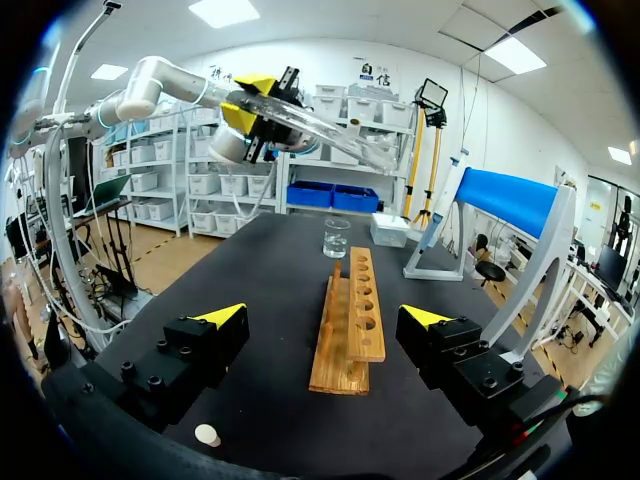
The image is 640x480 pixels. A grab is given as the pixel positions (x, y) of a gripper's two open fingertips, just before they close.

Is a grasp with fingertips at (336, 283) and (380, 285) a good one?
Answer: Yes

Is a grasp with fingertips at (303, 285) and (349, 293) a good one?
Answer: No

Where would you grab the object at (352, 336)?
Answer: [[336, 288], [384, 308]]

